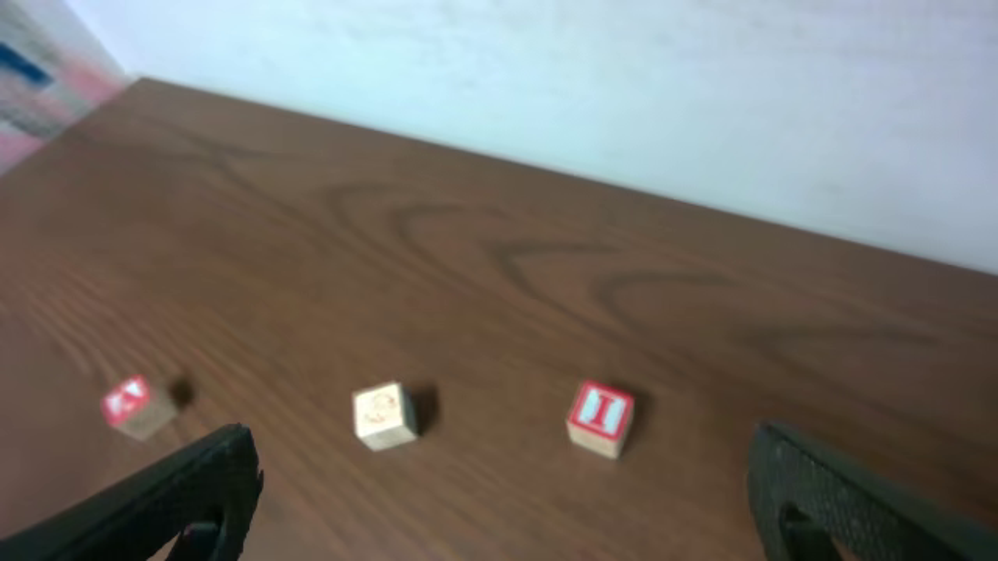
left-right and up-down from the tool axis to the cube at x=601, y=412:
2 in right; 5 in down.
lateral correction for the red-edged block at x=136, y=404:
Left.
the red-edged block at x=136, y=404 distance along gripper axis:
8 in.
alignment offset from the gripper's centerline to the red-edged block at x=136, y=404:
10 in left; 6 in down.
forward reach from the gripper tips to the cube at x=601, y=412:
6 in.
